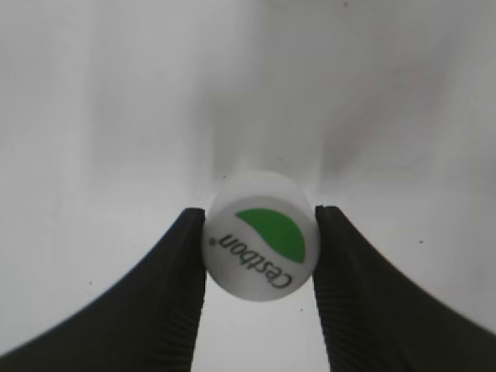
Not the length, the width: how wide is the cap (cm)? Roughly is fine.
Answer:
3
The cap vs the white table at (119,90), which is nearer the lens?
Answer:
cap
